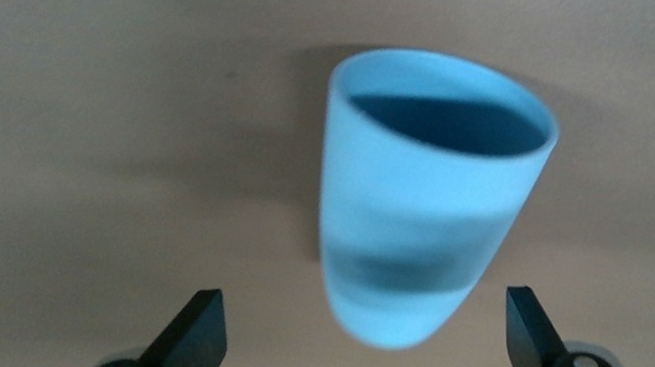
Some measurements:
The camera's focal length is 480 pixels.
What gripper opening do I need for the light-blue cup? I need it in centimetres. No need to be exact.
8 centimetres
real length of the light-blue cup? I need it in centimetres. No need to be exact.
12 centimetres
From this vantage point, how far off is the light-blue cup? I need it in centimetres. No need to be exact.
16 centimetres
